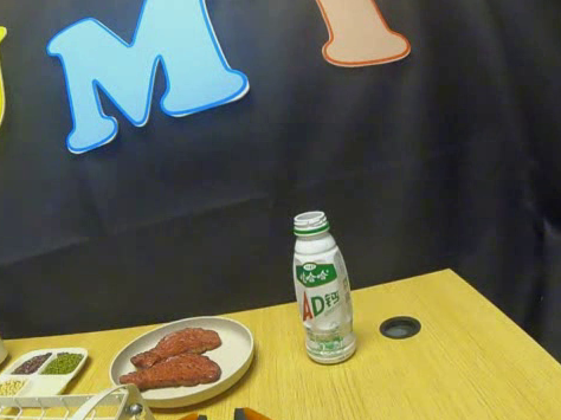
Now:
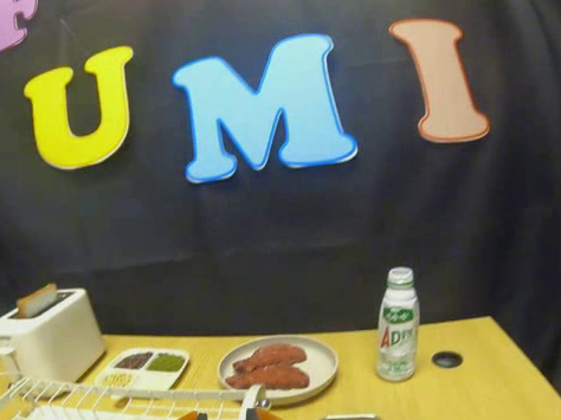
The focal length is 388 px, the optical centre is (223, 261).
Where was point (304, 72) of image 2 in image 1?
[181, 14]
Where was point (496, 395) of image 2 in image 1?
[469, 367]
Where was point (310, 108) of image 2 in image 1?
[190, 49]
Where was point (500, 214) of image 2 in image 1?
[440, 147]
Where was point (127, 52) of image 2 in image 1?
[1, 32]
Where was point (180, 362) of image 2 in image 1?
[77, 362]
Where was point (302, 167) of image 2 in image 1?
[188, 115]
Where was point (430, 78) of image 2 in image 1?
[329, 3]
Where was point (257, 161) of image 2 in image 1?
[138, 117]
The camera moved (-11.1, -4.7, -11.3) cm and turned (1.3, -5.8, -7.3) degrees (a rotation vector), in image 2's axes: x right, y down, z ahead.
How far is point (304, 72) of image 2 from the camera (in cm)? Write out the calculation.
Match in image 1: (181, 14)
Lens distortion: too large to triangulate
Depth by eye ≈ 64.6 cm
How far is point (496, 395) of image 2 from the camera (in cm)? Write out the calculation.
Match in image 1: (469, 367)
Lens distortion: too large to triangulate
Depth by eye ≈ 42.1 cm
